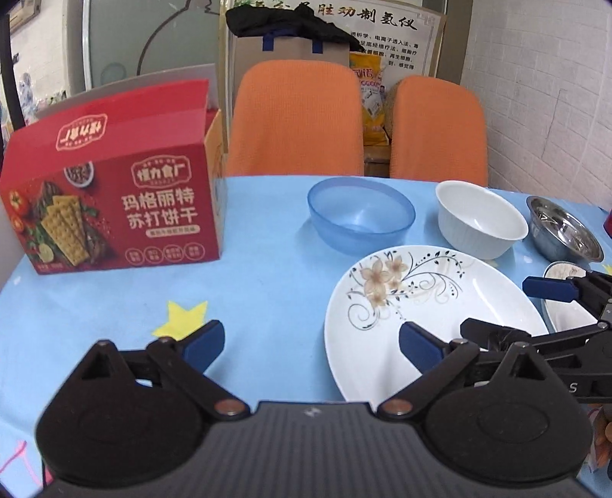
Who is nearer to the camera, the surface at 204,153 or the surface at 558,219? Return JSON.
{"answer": "surface at 204,153"}
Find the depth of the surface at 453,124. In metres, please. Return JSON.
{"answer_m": 0.778}
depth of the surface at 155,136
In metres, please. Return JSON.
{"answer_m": 0.170}
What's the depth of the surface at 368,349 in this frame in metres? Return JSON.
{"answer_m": 0.186}
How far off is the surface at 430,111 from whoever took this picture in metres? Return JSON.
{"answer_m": 0.755}
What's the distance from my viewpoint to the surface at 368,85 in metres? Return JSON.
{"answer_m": 1.005}
